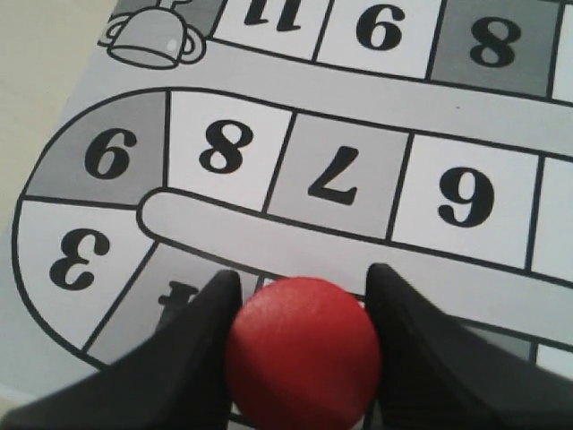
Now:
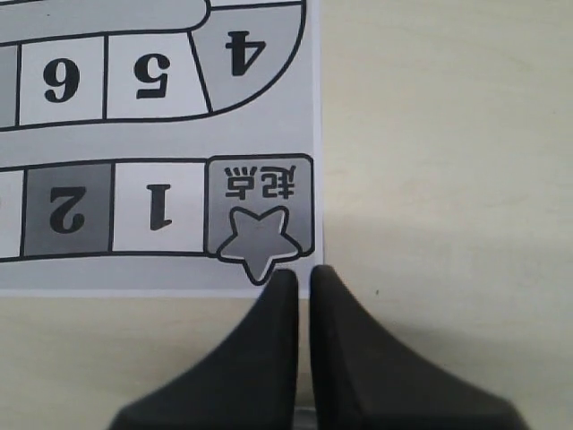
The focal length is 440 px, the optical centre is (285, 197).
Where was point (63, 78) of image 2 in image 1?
[467, 195]
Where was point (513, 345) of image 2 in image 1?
out of view
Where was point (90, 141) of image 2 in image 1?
[500, 298]
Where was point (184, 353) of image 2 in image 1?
out of view
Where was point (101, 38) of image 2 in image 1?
[531, 158]
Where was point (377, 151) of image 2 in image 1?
out of view
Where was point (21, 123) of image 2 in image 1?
[395, 238]
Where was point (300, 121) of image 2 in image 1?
out of view
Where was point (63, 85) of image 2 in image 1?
[465, 205]
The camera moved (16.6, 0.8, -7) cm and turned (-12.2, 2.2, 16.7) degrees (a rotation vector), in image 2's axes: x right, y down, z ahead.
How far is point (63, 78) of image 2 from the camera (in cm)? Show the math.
Same point in image 1: (467, 195)
Lens distortion: small
Corrected for the turn = (467, 195) rotated by (12.2, -2.2, -16.7) degrees = (432, 50)
Parallax in x = 432 - 63 = 369 px
Pixels from centre = 432 - 285 = 147 px
Depth = (focal length · move right - pixels from centre · move ahead) / parallax = (440 · 16.6 - 147 · (-7)) / 369 = (7304 - (-1029)) / 369 = 8333 / 369 = 22.6 cm
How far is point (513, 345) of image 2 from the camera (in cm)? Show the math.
Same point in image 1: out of view, so can't triangulate
Depth ≈ 19.5 cm
